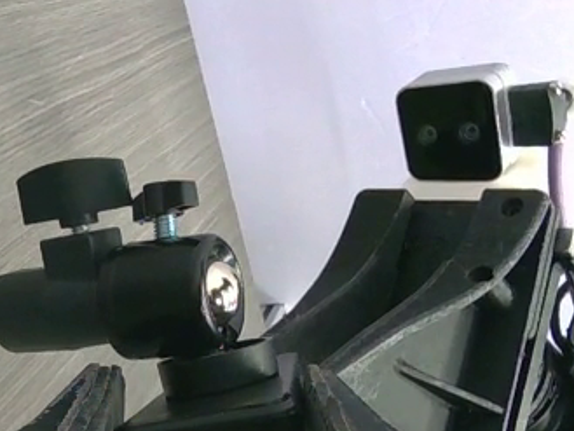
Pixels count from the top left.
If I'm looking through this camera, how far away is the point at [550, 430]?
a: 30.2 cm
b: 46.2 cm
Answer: a
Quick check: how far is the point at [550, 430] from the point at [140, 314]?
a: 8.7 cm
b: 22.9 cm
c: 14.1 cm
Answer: b
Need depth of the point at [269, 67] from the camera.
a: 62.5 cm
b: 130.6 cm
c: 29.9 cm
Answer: a
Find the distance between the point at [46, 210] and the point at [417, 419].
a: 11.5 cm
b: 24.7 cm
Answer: a
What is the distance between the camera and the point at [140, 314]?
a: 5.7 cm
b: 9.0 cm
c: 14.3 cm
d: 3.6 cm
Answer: c
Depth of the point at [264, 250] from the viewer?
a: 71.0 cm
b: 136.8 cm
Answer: a
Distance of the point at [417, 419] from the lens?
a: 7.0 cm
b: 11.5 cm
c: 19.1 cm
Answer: c
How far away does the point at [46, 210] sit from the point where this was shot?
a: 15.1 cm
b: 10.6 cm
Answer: a
